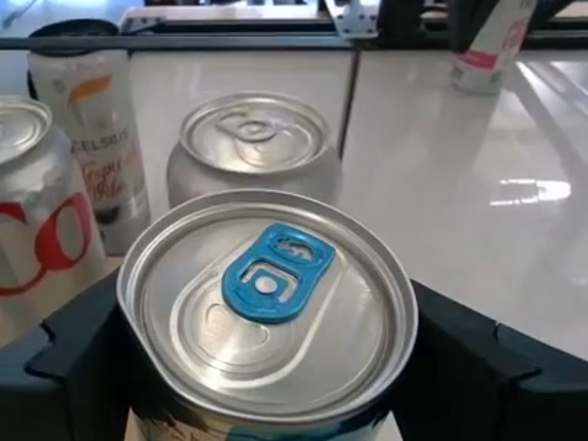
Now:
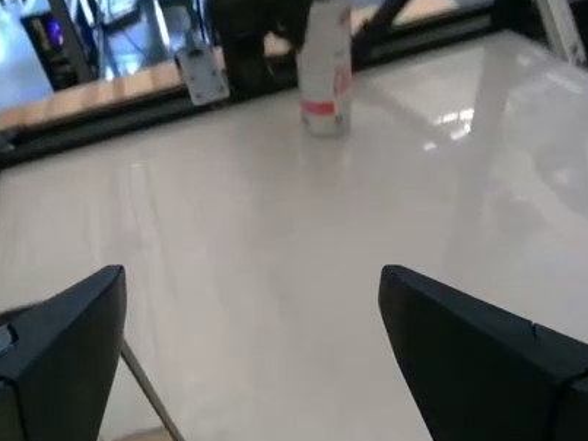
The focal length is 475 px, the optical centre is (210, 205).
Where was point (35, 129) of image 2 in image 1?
[174, 24]
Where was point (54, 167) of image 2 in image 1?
[188, 59]
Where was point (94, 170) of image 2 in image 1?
[228, 69]
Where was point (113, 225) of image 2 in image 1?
hidden
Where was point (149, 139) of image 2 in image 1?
[286, 58]
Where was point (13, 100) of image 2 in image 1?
hidden
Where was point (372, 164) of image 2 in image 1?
[520, 125]
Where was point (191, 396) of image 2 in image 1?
hidden
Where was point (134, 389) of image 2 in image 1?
hidden
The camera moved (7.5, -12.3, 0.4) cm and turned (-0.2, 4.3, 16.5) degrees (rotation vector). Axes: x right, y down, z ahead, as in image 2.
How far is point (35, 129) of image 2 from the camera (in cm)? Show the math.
Match in image 1: (174, 24)
Lens distortion: small
With the camera's turn undone = (174, 24) rotated by (0.2, -4.3, -16.5) degrees = (87, 43)
Shift in y = 43 - 129 = -86 px
Pixels from centre = 43 - 205 = -162 px
Depth = (focal length * move down - pixels from centre * move ahead) / shift = (475 * (-12.3) - (-162) * 0.4) / (-86) = (-5842.5 - (-64.8)) / (-86) = -5777.7 / (-86) = 67.2 cm
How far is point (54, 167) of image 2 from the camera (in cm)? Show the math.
Match in image 1: (188, 59)
Lens distortion: small
With the camera's turn undone = (188, 59) rotated by (0.2, -4.3, -16.5) degrees = (111, 73)
Shift in y = 73 - 167 = -94 px
Pixels from centre = 73 - 205 = -132 px
Depth = (focal length * move down - pixels from centre * move ahead) / shift = (475 * (-12.3) - (-132) * 0.4) / (-94) = (-5842.5 - (-52.8)) / (-94) = -5789.7 / (-94) = 61.6 cm
